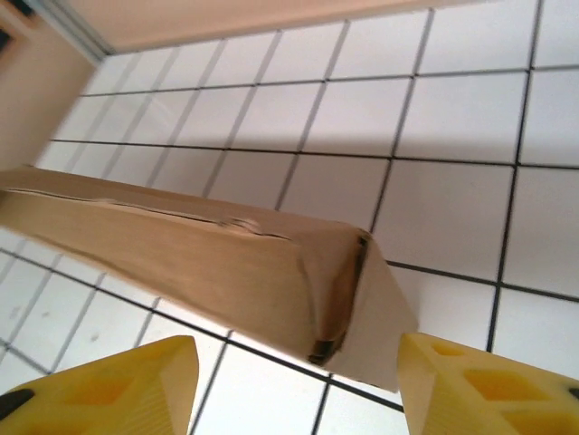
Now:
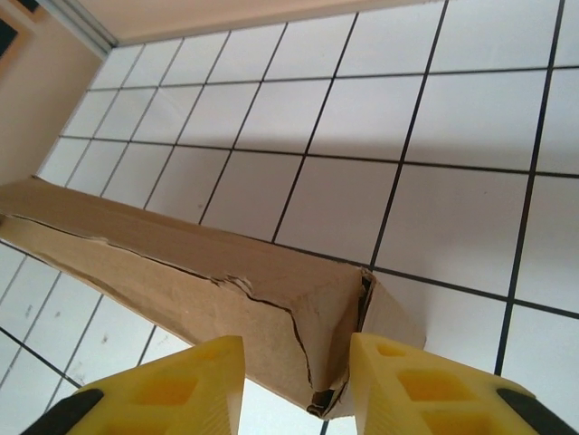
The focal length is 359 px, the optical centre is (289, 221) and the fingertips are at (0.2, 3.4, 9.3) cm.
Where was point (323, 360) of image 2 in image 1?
[323, 309]
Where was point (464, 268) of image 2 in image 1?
[453, 255]
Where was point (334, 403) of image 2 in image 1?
[333, 352]
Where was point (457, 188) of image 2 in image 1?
[445, 180]
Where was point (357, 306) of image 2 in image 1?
[355, 264]
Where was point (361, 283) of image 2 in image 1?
[358, 241]
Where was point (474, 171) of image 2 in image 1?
[462, 165]
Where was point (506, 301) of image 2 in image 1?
[494, 285]
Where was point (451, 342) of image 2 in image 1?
[443, 325]
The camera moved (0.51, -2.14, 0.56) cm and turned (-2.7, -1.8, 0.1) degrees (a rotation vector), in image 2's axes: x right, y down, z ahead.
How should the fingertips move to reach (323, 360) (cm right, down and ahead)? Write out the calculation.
In image 1: (323, 309)
Lens distortion: small
Corrected for the turn = (323, 309) rotated by (2.7, 1.8, -0.1) degrees = (334, 291)
Parallax in y = 291 − 360 = -69 px
Pixels from centre = 291 − 221 = 70 px
Depth = (focal length × move down − pixels from centre × move ahead) / parallax = (359 × (-2.14) − 70 × 0.56) / (-69) = (-768.26 − 39.2) / (-69) = -807.46 / (-69) = 11.7 cm
Right of the camera = (x − centre x) × depth / focal length = (323 − 289) × 11.7 / 359 = 1.1 cm
Down from the camera = (y − centre y) × depth / focal length = (360 − 221) × 11.7 / 359 = 4.5 cm
From the fingertips = (right, down, depth) − fingertips = (1.1, 4.5, 11.7) − (0.2, 3.4, 9.3) = (0.9, 1.1, 2.4) cm
Would closing now pinch that exact spot? no
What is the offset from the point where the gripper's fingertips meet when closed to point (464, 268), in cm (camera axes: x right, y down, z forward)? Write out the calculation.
In image 1: (453, 255)
Lens distortion: small
Corrected for the turn = (453, 255) rotated by (2.7, 1.8, -0.1) degrees = (466, 238)
Parallax in y = 238 − 268 = -30 px
Pixels from centre = 238 − 221 = 17 px
Depth = (focal length × move down − pixels from centre × move ahead) / parallax = (359 × (-2.14) − 17 × 0.56) / (-30) = (-768.26 − 9.52) / (-30) = -777.78 / (-30) = 25.9 cm
Right of the camera ≈ 12.8 cm
Down from the camera ≈ 3.4 cm
From the fingertips = (right, down, depth) − fingertips = (12.8, 3.4, 25.9) − (0.2, 3.4, 9.3) = (12.6, 0.0, 16.6) cm
Would closing now pinch that exact spot? no
